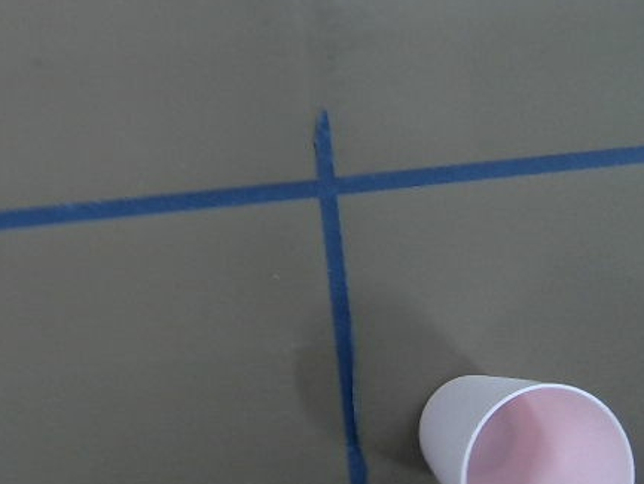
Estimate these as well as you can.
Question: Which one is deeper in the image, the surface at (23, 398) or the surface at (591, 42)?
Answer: The surface at (591, 42).

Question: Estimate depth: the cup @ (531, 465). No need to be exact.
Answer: 378 mm.

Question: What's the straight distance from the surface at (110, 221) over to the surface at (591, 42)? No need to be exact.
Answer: 289 mm.

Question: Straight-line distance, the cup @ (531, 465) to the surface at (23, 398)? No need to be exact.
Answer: 263 mm.

